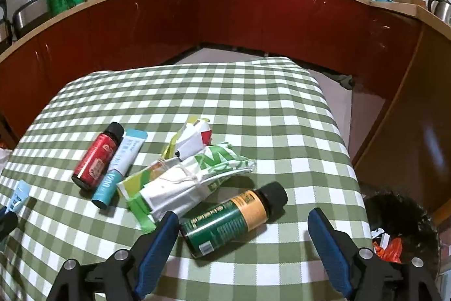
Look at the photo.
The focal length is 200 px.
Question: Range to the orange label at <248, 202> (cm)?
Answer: 12.1 centimetres.

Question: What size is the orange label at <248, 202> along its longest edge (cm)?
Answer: 2.3 centimetres.

